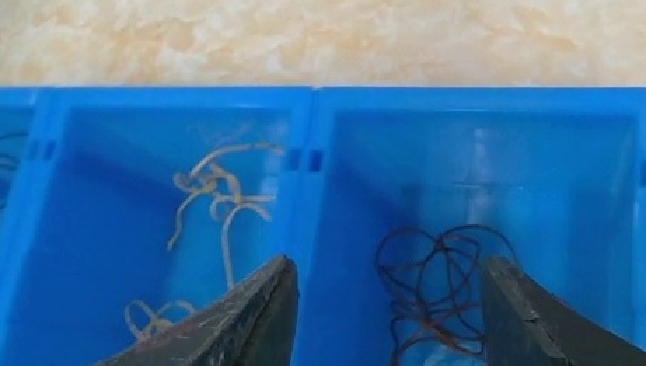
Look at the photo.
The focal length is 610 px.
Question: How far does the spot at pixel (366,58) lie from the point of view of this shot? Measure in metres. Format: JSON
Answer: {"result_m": 0.412}

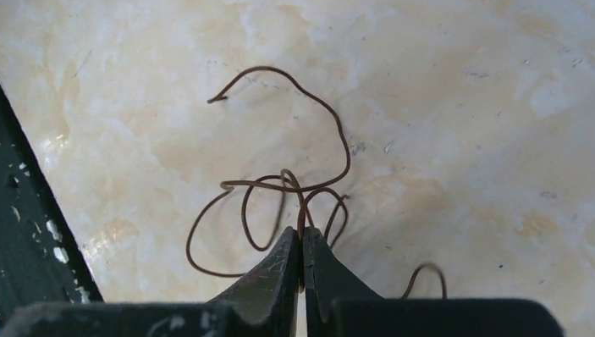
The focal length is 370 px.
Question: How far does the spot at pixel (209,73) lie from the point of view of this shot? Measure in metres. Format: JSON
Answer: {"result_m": 0.207}

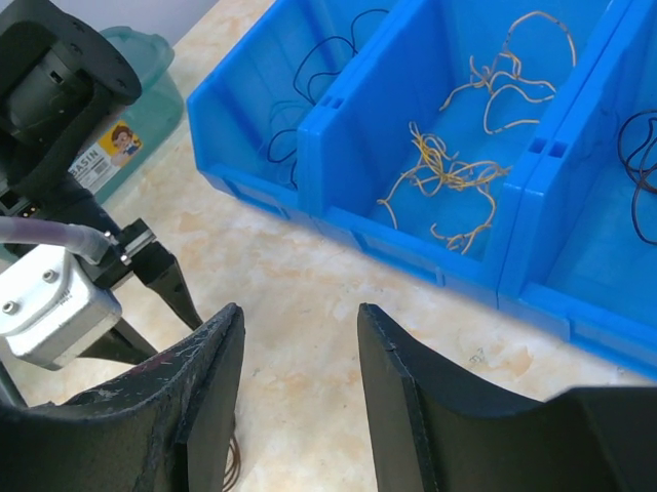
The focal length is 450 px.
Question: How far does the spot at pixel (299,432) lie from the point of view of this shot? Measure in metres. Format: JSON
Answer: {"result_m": 0.322}

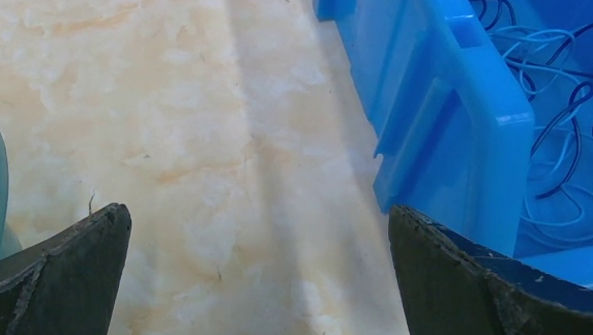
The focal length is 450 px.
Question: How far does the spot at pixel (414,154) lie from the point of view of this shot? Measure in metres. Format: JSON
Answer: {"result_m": 0.169}

